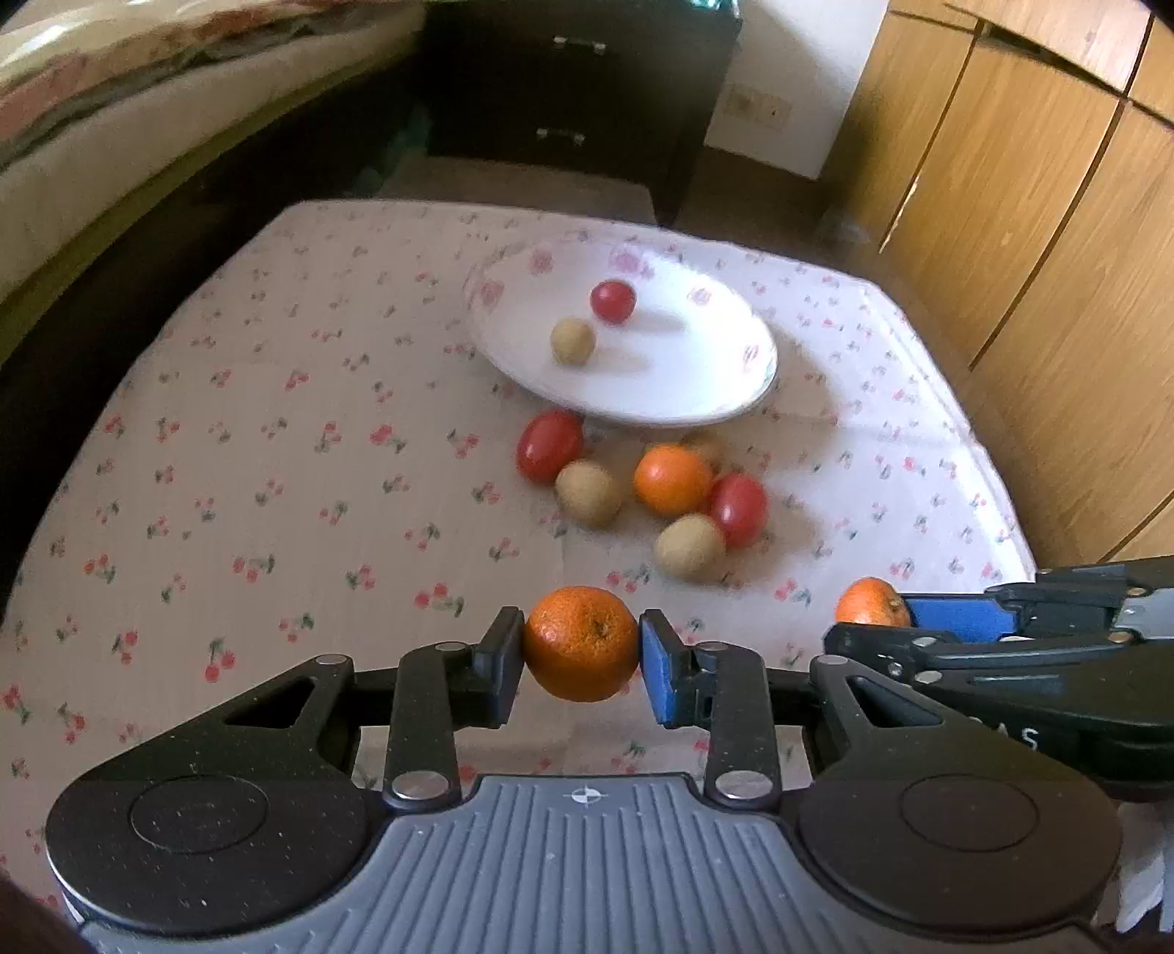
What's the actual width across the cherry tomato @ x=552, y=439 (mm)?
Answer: Approx. 25 millimetres.
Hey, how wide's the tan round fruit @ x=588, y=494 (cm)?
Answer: Approx. 3.1 centimetres.
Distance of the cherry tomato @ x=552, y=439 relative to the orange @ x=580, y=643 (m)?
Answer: Approx. 0.125 metres.
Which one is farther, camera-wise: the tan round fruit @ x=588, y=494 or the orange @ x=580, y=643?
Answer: The tan round fruit.
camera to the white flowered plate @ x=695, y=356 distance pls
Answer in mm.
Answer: Approx. 333 millimetres.
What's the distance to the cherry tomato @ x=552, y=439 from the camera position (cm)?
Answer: Approx. 24.4 centimetres.
